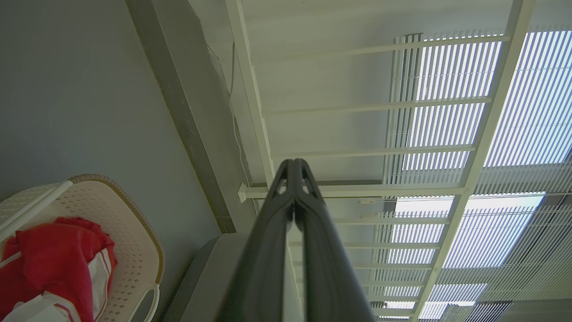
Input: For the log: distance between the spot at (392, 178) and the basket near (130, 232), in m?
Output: approximately 1.008 m
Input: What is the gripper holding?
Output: Nothing
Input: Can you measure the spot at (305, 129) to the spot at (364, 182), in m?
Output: approximately 0.423 m
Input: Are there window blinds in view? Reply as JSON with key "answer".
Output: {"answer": "yes"}
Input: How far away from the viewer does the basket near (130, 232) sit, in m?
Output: approximately 0.428 m
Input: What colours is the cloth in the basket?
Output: Red and white
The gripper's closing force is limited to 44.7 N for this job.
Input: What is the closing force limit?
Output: 44.7 N
